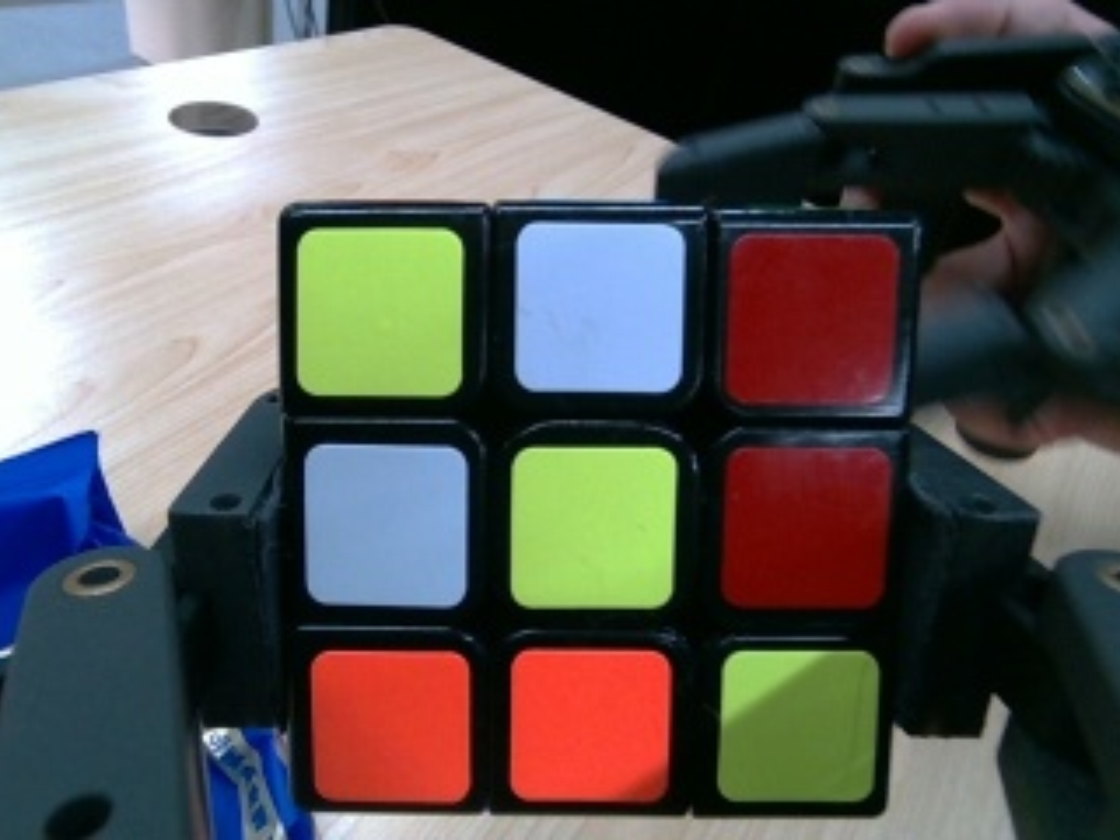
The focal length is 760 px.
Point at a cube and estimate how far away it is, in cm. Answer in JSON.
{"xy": [589, 509], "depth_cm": 7.5}
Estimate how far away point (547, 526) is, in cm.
7.5
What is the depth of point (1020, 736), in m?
0.070
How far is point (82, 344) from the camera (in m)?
0.279
